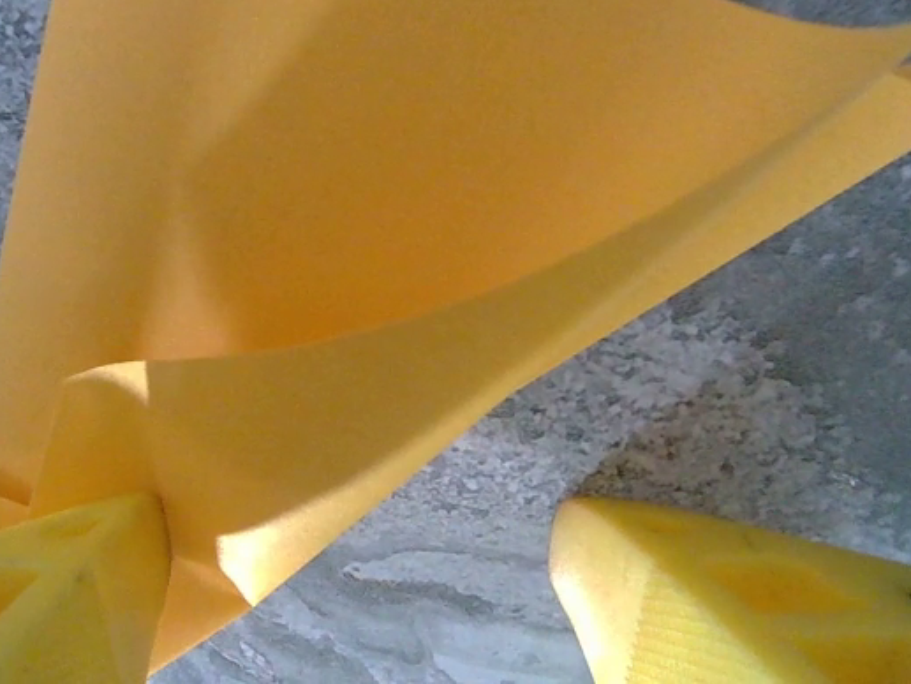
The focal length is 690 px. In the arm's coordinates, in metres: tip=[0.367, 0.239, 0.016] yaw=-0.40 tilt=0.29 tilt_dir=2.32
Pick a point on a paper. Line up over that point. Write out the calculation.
Paper: at (374, 141)
Going straight down, the gripper lands at: (374, 522)
Offset right in the picture ≈ 0.001 m
Offset up in the picture ≈ 0.051 m
Picture right, in the arm's axes = (cos(yaw), sin(yaw)) = (cos(-0.40), sin(-0.40)) = (0.921, -0.389)
Picture up, in the arm's axes = (-sin(yaw), cos(yaw)) = (0.389, 0.921)
Move = offset right · picture right + offset up · picture up = 0.001 · (0.921, -0.389) + 0.051 · (0.389, 0.921) = (0.021, 0.047) m
Goal = tip + move = (0.367, 0.239) + (0.021, 0.047) = (0.388, 0.286) m
Length of the move = √(0.021² + 0.047²) = 0.051 m
Already lined up (within 0.02 m)? 0.051 ≥ 0.02, so no
